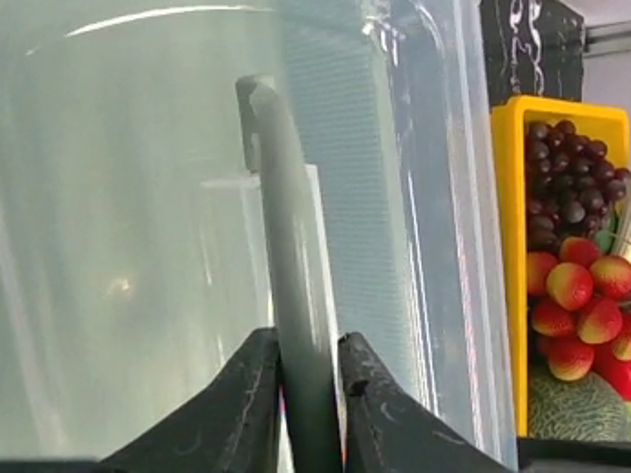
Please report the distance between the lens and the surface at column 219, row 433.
Looks like 3.4 inches.
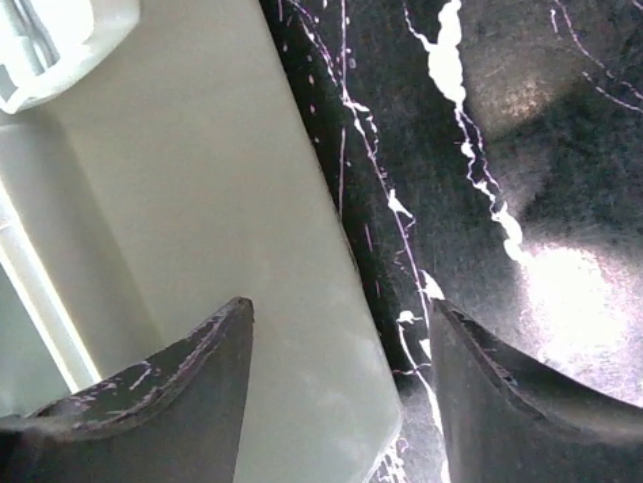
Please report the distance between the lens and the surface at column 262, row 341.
Looks like 6.4 inches.
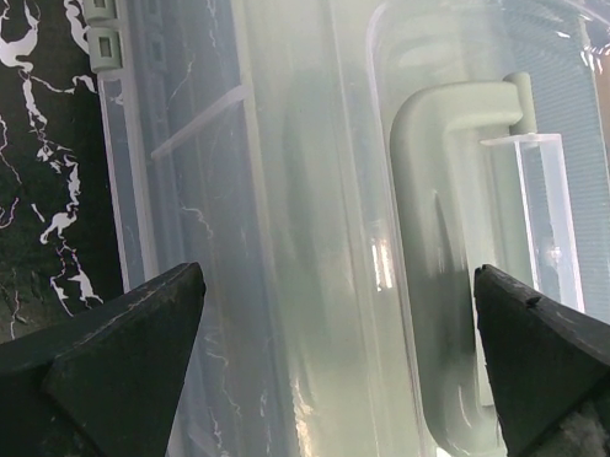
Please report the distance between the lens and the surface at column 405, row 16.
Looks like 6.2 inches.
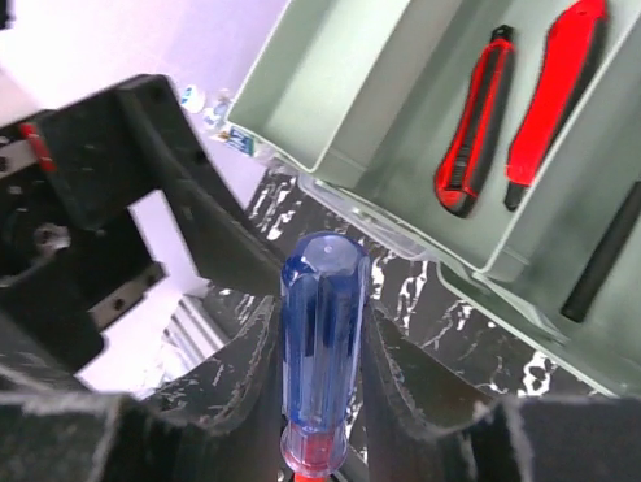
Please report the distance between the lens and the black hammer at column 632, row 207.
Looks like 16.2 inches.
